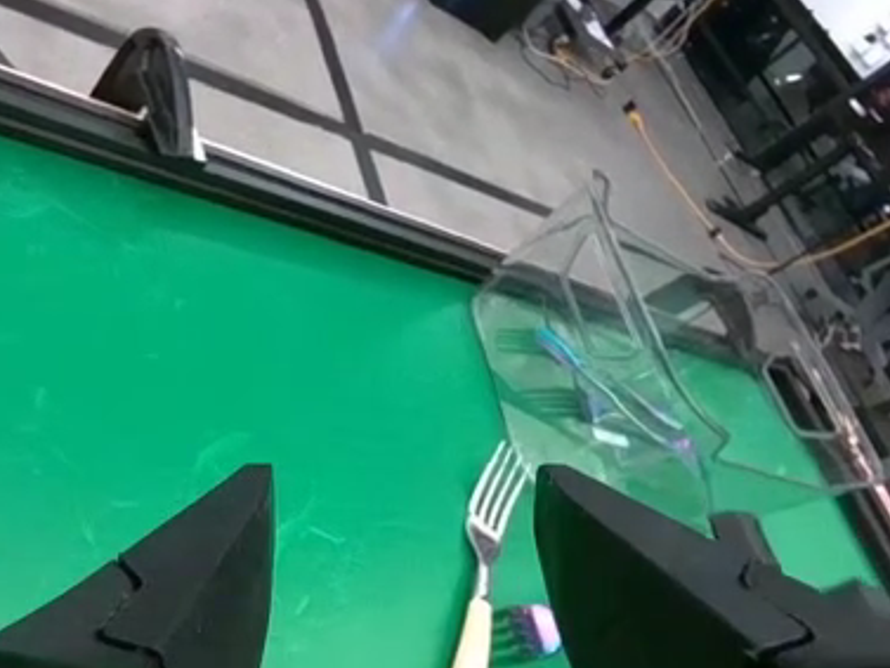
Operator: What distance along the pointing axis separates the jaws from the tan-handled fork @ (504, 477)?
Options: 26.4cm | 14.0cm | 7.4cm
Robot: 26.4cm
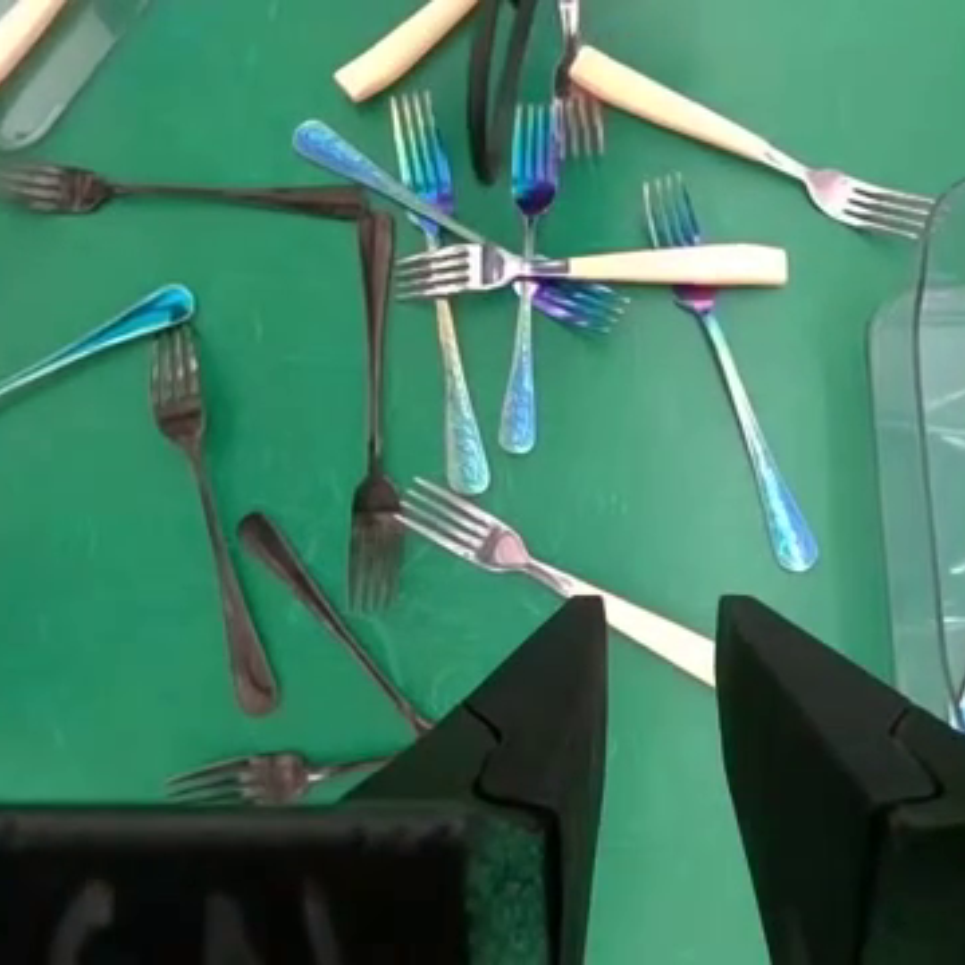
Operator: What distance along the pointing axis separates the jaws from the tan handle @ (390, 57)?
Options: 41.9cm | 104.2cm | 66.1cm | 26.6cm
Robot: 41.9cm
